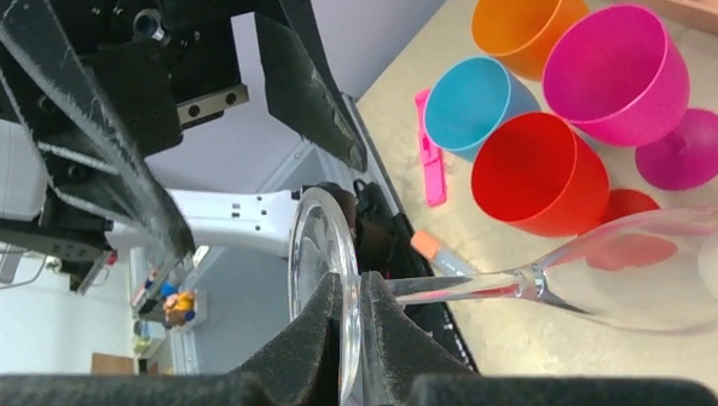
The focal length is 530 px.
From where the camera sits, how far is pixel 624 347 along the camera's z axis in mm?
439

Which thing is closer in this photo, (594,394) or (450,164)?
(594,394)

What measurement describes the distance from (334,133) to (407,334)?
147 mm

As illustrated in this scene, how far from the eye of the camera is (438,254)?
1.959ft

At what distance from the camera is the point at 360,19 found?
2.471ft

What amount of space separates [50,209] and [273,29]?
377 mm

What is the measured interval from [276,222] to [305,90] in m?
0.330

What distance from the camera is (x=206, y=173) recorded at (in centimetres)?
90.4

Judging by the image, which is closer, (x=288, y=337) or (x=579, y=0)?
(x=288, y=337)

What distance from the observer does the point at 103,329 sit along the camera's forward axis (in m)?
2.936

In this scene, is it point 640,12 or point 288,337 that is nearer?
point 288,337

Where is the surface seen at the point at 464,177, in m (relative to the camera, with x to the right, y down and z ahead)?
(0.124, -0.030, 0.621)

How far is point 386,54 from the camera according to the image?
80.3 cm

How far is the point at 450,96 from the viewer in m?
0.462

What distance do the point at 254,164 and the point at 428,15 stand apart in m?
0.378

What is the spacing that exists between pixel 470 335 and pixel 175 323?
61.4 centimetres

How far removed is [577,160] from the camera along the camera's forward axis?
33.9 cm

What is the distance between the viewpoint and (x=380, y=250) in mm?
639

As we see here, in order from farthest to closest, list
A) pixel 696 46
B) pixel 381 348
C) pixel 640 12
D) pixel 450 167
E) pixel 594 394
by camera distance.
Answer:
pixel 450 167 → pixel 696 46 → pixel 640 12 → pixel 381 348 → pixel 594 394

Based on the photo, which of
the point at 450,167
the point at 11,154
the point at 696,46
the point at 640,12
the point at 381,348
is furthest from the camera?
the point at 450,167

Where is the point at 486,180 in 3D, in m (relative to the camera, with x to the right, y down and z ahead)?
(0.098, -0.017, 0.403)

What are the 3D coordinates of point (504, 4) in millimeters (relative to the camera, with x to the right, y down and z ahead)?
(125, -170, 455)

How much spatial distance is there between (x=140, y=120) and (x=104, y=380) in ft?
0.718
